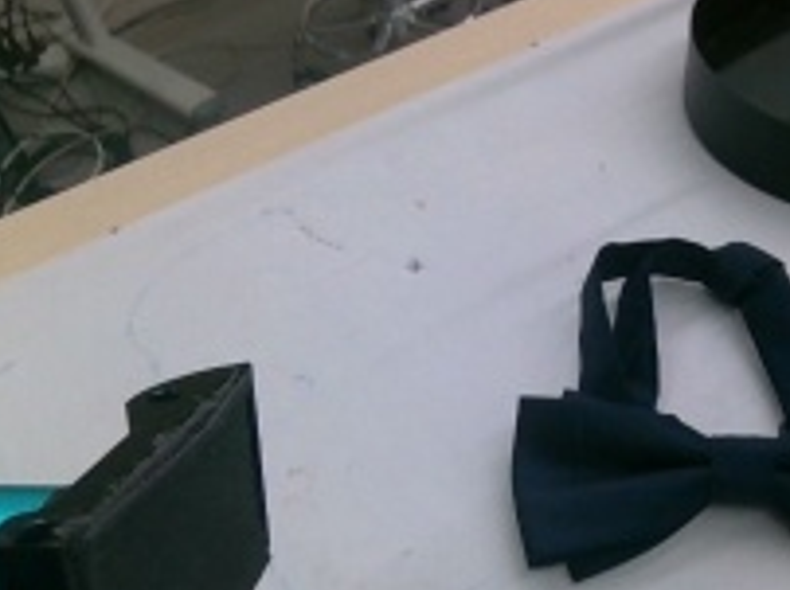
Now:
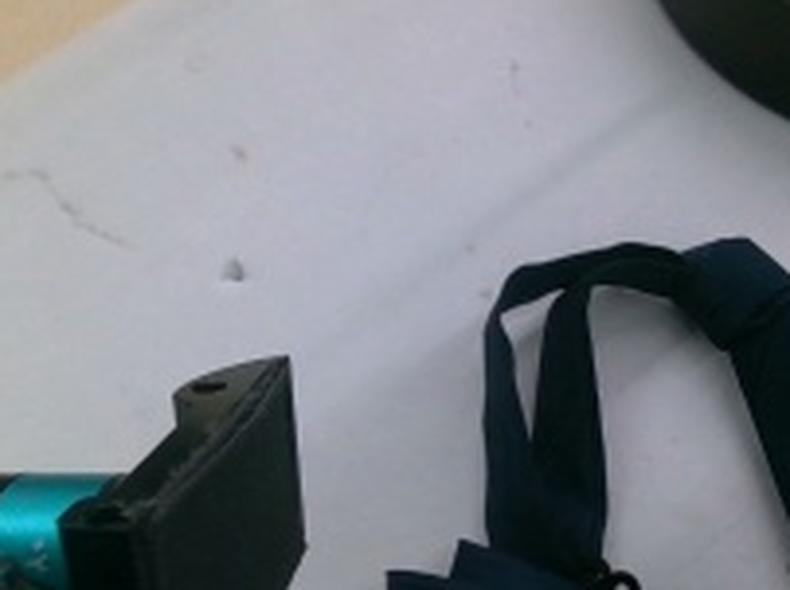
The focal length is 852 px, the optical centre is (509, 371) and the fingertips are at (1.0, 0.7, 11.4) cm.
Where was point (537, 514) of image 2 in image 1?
[614, 377]
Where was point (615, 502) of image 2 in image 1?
[665, 390]
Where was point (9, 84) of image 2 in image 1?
[269, 166]
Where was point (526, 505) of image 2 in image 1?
[607, 372]
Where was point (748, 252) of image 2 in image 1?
[749, 249]
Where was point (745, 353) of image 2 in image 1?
[748, 304]
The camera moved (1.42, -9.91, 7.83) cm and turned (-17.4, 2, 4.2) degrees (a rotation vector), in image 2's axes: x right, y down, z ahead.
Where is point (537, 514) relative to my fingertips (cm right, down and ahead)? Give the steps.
Same point in image 1: (614, 377)
Lens distortion: small
Without the rotation = (614, 377) rotated by (17.4, -2, -4.2) degrees = (578, 104)
Shift in y = 104 - 514 = -410 px
Pixels from centre = 104 - 371 = -267 px
Depth = (focal length · move down - pixels from centre · move ahead) / shift = (852 · (-9.91) - (-267) · 7.83) / (-410) = (-8443.32 - (-2090.61)) / (-410) = -6352.71 / (-410) = 15.5 cm
Right of the camera = (x - centre x) · depth / focal length = (537 - 509) · 15.5 / 852 = 0.5 cm
Down from the camera = (y - centre y) · depth / focal length = (514 - 371) · 15.5 / 852 = 2.6 cm
From the fingertips = (right, down, depth) - fingertips = (0.5, 2.6, 15.5) - (1.0, 0.7, 11.4) = (-0.5, 1.9, 4.1) cm
Between the fingers? no
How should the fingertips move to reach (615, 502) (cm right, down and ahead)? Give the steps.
Same point in image 1: (665, 390)
Lens distortion: small
Without the rotation = (665, 390) rotated by (17.4, -2, -4.2) degrees = (631, 115)
Shift in y = 115 - 502 = -387 px
Pixels from centre = 115 - 371 = -256 px
Depth = (focal length · move down - pixels from centre · move ahead) / shift = (852 · (-9.91) - (-256) · 7.83) / (-387) = (-8443.32 - (-2004.48)) / (-387) = -6438.84 / (-387) = 16.6 cm
Right of the camera = (x - centre x) · depth / focal length = (615 - 509) · 16.6 / 852 = 2.1 cm
Down from the camera = (y - centre y) · depth / focal length = (502 - 371) · 16.6 / 852 = 2.6 cm
From the fingertips = (right, down, depth) - fingertips = (2.1, 2.6, 16.6) - (1.0, 0.7, 11.4) = (1.1, 1.9, 5.2) cm
Between the fingers? no
